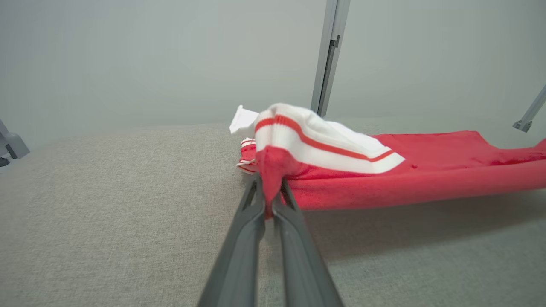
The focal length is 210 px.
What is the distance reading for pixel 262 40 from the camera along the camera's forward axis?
1.863 feet

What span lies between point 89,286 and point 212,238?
97mm

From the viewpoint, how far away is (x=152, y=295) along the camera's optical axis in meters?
0.15

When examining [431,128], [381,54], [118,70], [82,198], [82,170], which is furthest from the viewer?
[381,54]

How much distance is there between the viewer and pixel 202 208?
0.21 m

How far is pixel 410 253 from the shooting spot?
7.19 inches

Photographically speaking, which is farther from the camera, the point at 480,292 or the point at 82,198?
the point at 82,198

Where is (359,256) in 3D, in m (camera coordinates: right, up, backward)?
(0.074, -0.081, -0.179)

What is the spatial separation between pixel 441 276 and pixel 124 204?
12.01 inches

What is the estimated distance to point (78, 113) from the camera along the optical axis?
59.1 centimetres

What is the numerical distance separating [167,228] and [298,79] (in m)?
0.58

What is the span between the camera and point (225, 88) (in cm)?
62.2

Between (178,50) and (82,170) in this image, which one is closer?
(82,170)

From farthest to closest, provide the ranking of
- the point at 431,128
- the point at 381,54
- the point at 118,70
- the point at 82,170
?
1. the point at 381,54
2. the point at 118,70
3. the point at 431,128
4. the point at 82,170

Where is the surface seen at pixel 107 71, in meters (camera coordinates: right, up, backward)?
(-0.449, 0.249, -0.542)

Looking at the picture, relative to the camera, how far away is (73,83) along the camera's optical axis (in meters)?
0.54

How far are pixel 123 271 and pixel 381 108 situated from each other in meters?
0.84

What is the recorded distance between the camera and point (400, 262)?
17.6 centimetres

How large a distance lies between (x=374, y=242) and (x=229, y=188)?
0.517 feet

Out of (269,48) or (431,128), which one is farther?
(269,48)

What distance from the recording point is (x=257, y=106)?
0.67 m

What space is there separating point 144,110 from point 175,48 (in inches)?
8.17

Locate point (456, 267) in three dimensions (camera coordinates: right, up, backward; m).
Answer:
(0.158, -0.090, -0.174)
